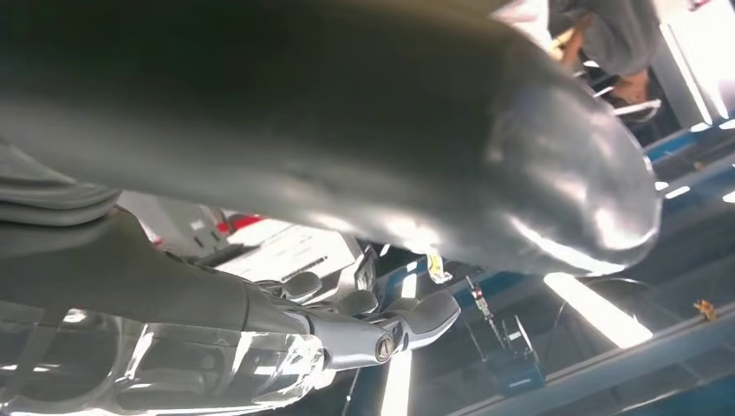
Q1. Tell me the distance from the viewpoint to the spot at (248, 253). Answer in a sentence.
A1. The camera is separated from the spot at (248, 253) by 59.2 in.

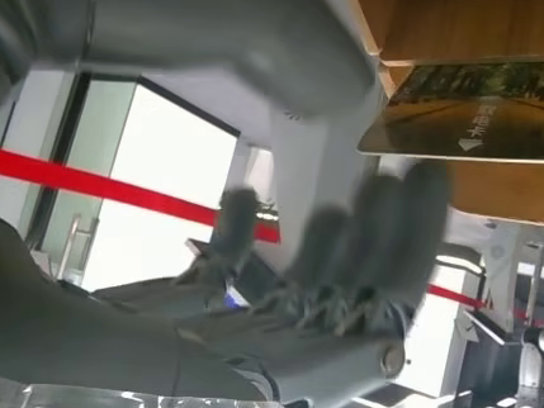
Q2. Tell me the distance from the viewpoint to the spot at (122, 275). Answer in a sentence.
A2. The camera is separated from the spot at (122, 275) by 142.0 in.

